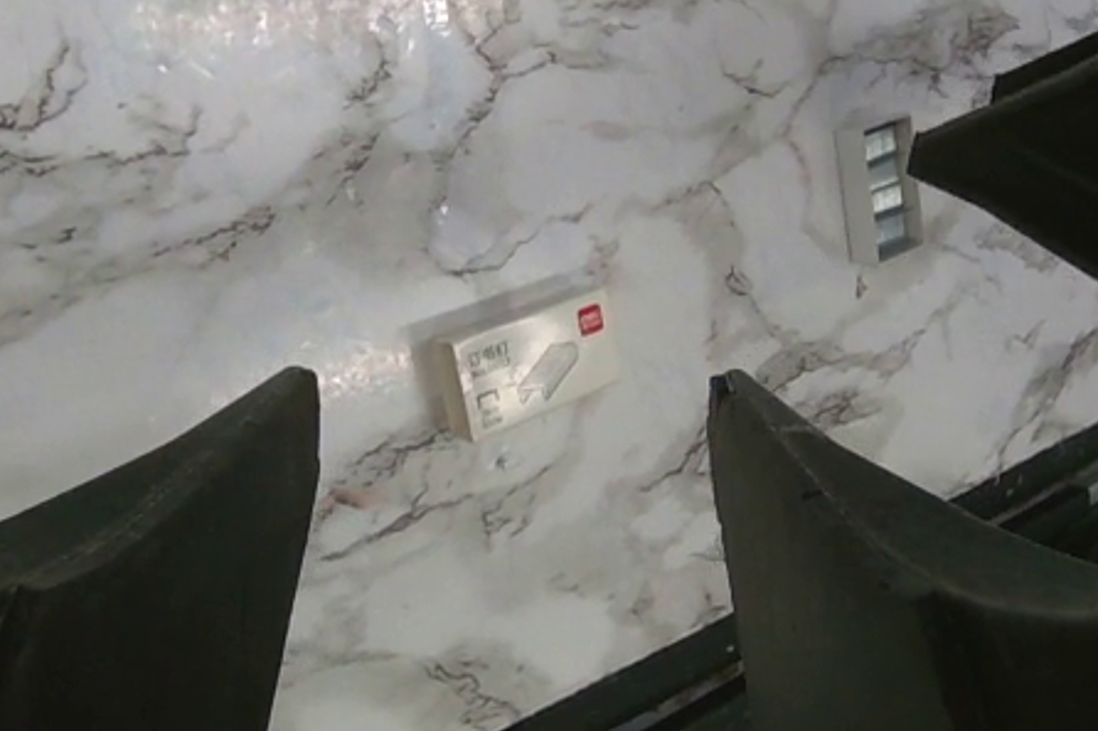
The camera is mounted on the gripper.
Input: the small white staple box, width
Roughly is fine.
Output: approximately 3 centimeters
Input: What's the real length of the small white staple box, longest dimension? Roughly is fine.
Output: approximately 5 centimeters
